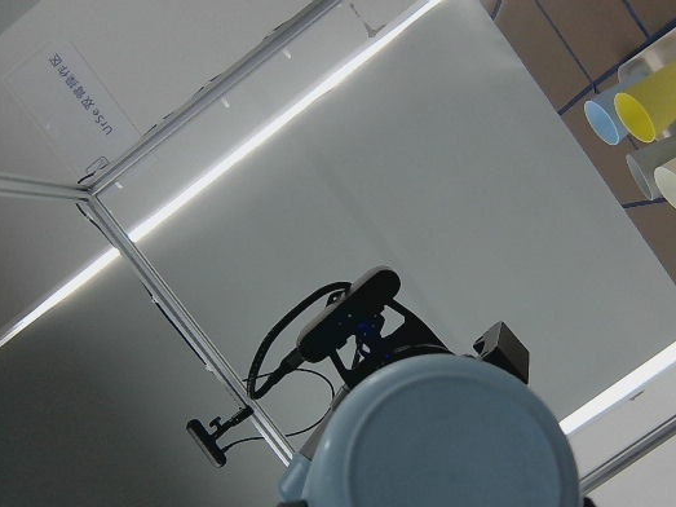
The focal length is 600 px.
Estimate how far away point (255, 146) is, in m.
2.483
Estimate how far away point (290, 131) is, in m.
2.469
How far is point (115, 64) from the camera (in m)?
2.472
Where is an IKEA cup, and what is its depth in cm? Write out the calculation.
Pixel: (658, 100)
Opposite edges: (646, 76), (673, 121)
Apparent size = √((673 − 646)² + (121 − 76)²) = 52 px
Physical size ≈ 6.6 cm
Distance from the camera = focal length × physical size ÷ apparent size = 600 × 6.6 ÷ 52 = 76.2 cm
